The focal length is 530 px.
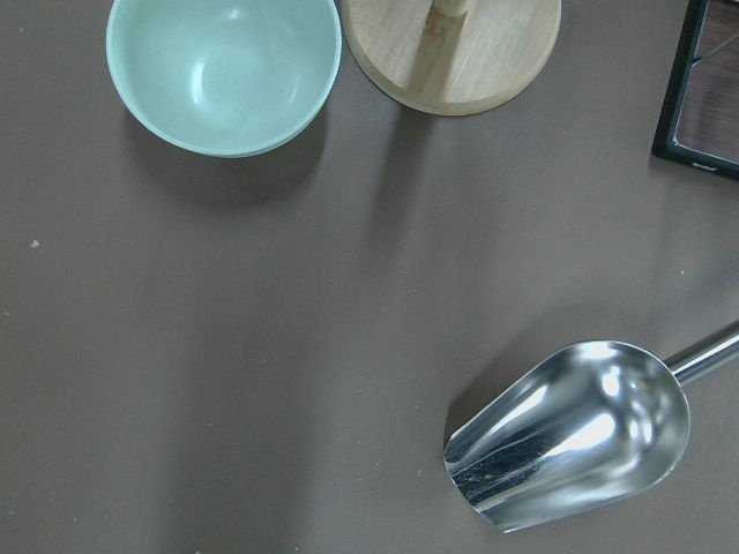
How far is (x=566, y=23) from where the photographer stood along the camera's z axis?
37.3cm

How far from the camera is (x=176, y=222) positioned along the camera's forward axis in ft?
1.17

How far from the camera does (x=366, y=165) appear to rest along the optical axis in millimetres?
363

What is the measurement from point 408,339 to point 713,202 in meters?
0.23

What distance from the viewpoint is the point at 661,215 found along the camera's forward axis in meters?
0.37

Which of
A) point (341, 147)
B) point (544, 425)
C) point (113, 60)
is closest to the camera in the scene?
point (113, 60)

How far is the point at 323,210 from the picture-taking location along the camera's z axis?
0.36 metres

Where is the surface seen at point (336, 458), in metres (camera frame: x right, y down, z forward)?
(-0.023, 0.121, 0.353)

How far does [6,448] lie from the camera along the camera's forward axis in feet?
1.13

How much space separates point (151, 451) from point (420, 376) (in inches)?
7.20

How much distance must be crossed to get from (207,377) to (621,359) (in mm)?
262

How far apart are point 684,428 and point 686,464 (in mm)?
65

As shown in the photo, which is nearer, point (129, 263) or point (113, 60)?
point (113, 60)

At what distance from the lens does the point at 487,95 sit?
360 mm

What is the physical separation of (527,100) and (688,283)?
0.17 m

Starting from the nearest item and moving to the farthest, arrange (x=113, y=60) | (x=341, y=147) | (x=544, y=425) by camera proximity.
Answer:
(x=113, y=60)
(x=544, y=425)
(x=341, y=147)

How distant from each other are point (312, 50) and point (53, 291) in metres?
0.23

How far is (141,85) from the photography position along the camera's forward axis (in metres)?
0.32

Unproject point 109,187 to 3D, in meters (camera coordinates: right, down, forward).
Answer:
(-0.175, -0.059, 0.356)

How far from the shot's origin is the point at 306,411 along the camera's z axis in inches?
13.91

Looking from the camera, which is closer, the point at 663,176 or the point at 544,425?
the point at 544,425

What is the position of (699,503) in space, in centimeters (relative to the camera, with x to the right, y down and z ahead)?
(22.2, 15.4, 35.9)
